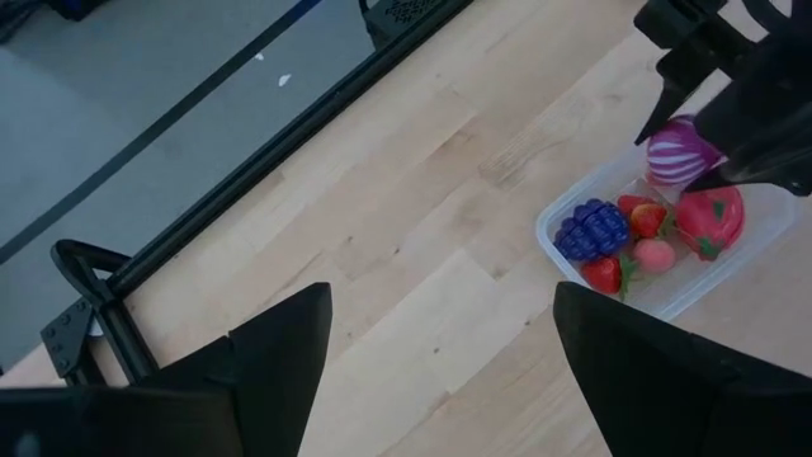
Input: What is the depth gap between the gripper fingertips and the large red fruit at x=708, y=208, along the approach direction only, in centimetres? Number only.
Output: 21.1
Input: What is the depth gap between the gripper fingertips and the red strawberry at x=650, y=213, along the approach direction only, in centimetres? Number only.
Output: 22.0
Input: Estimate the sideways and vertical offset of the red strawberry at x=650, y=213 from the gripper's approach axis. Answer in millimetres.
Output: 184 to the right, then 44 down
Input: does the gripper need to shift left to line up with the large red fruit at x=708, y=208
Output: no
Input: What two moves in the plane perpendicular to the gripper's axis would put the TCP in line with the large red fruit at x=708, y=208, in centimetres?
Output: 22.4 to the right, then 3.6 down
